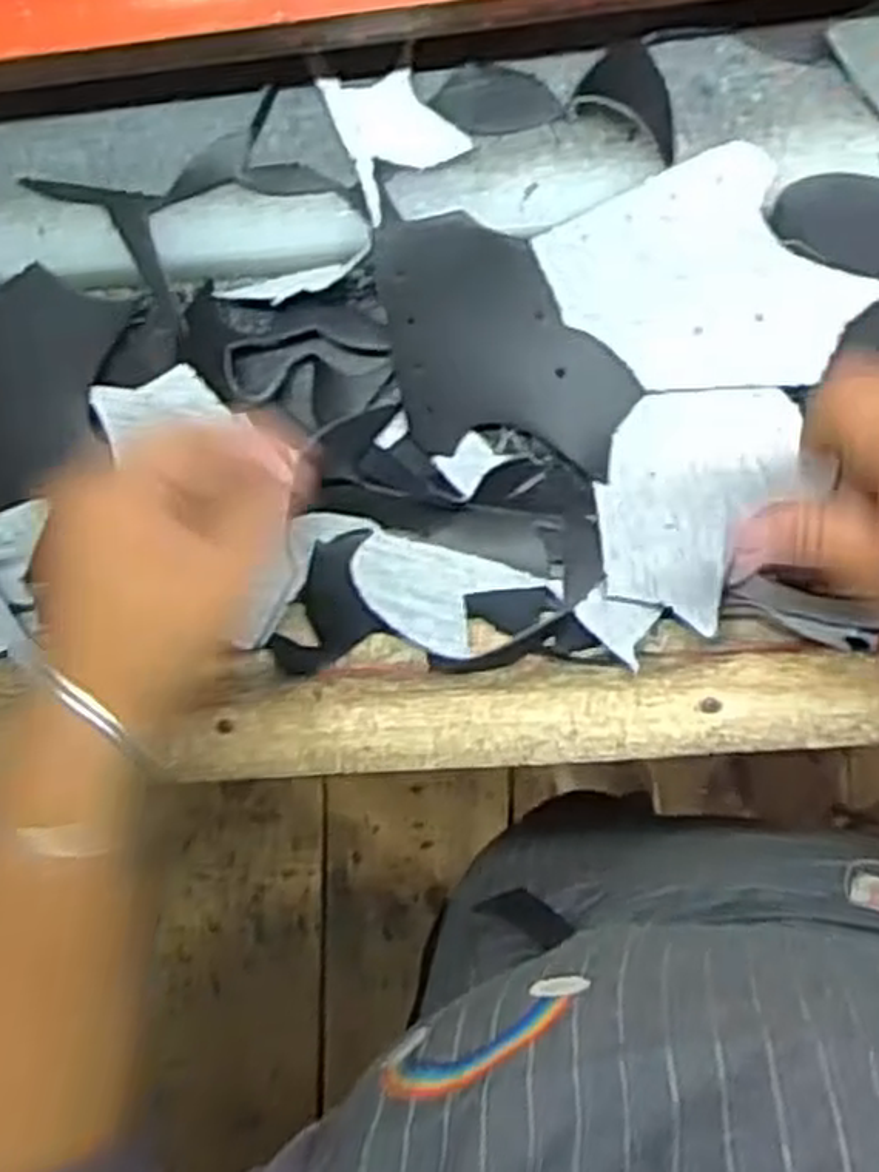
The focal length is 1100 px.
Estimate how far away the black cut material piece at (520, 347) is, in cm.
48.9
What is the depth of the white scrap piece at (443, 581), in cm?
48.2
